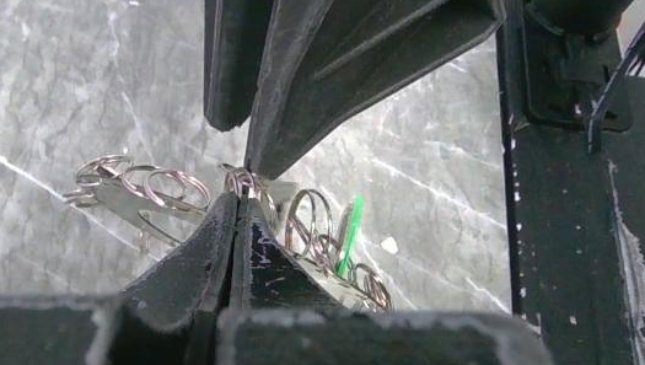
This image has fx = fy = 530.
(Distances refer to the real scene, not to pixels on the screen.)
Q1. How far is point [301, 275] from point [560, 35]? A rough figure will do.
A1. Taking depth into account, point [301, 275] and point [560, 35] are 38 cm apart.

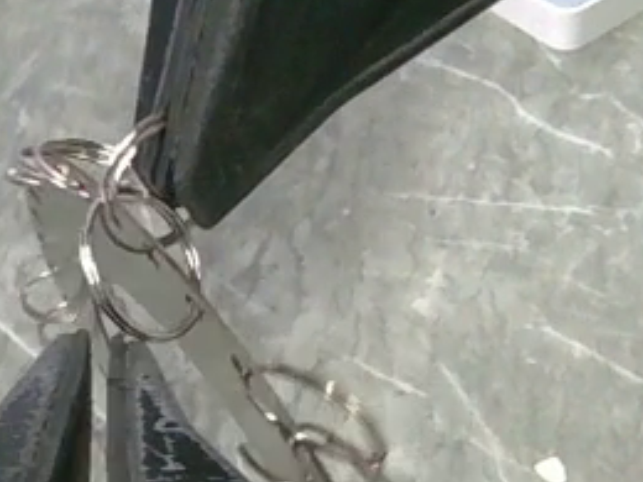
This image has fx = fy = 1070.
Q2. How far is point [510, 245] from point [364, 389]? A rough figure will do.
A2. Taking depth into account, point [510, 245] and point [364, 389] are 9 cm apart.

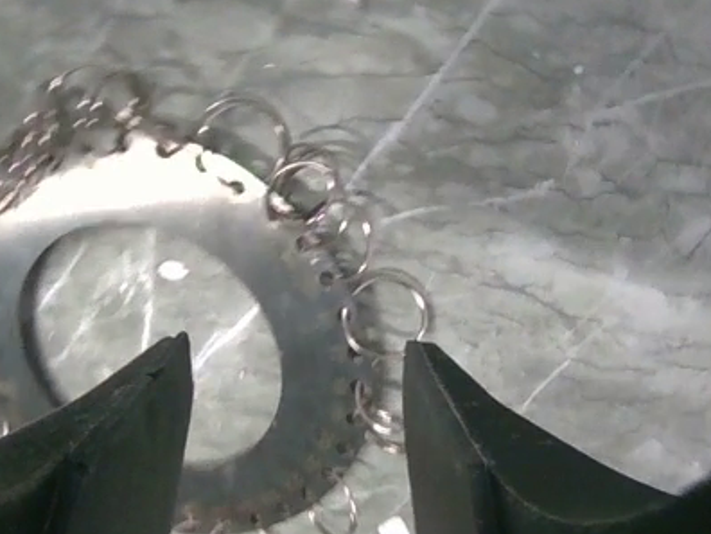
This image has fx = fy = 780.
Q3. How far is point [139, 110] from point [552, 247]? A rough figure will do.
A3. Taking depth into account, point [139, 110] and point [552, 247] are 12 cm apart.

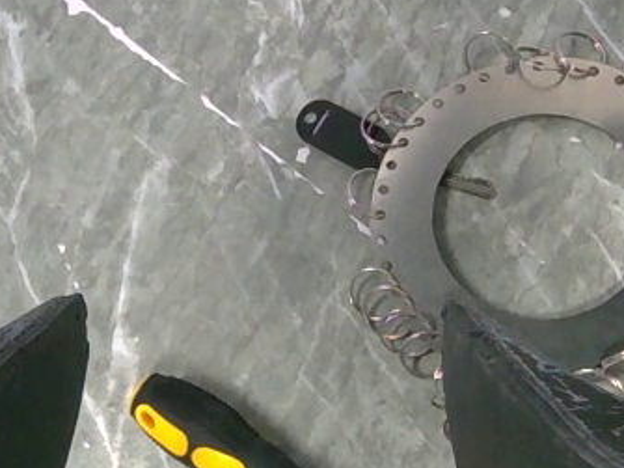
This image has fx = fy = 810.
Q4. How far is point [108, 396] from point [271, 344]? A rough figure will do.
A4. Taking depth into account, point [108, 396] and point [271, 344] are 8 cm apart.

